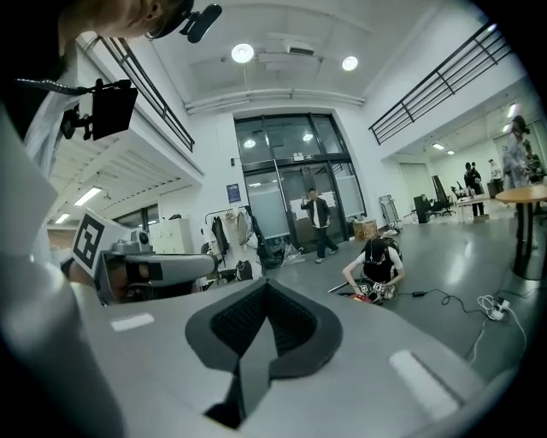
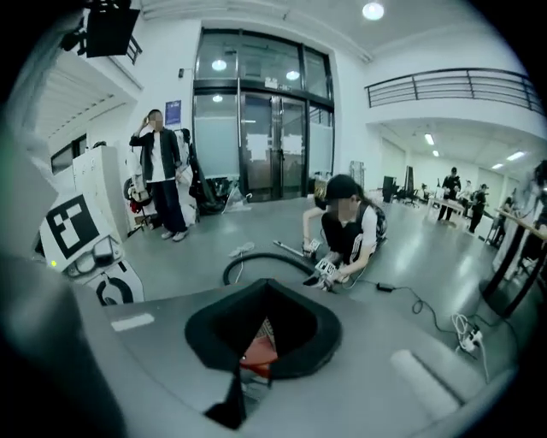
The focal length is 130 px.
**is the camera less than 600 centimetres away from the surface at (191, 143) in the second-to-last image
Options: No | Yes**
Yes

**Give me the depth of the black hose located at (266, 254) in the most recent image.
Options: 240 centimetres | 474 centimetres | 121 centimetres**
121 centimetres

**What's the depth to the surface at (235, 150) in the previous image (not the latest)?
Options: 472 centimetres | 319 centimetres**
319 centimetres

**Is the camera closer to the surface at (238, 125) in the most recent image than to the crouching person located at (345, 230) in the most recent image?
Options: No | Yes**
No

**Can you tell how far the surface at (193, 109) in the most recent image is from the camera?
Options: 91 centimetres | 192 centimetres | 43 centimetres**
192 centimetres

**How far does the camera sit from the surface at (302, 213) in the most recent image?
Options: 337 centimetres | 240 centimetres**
240 centimetres

